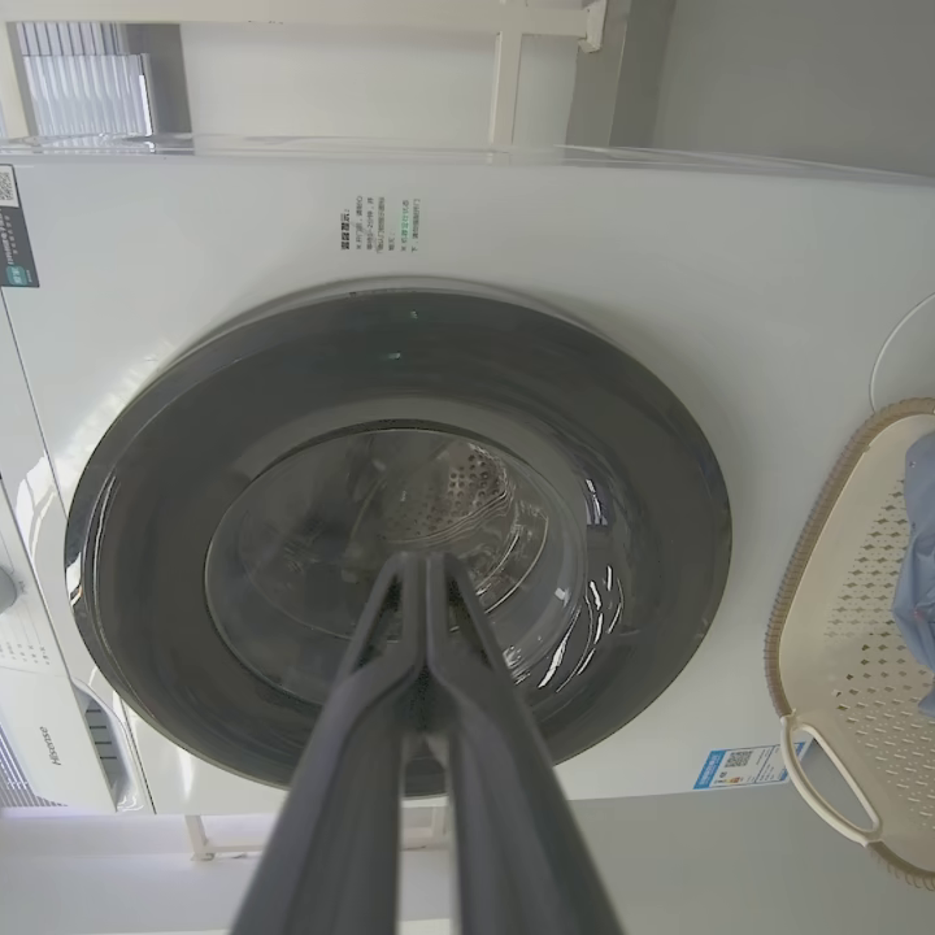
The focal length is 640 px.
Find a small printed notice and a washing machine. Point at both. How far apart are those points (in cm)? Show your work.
Small printed notice: at (375, 218), depth ≈ 35.4 cm
Washing machine: at (266, 361), depth ≈ 33.8 cm
Offset across the image ≈ 10.0 cm
Depth offset = 35.4 − 33.8 = 1.6 cm
Distance = √(offset across the image² + depth offset²) = √(10.0² + 1.6²) = 10.1 cm
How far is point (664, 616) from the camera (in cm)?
46.2
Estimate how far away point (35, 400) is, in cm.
39.7
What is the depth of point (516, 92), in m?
0.985
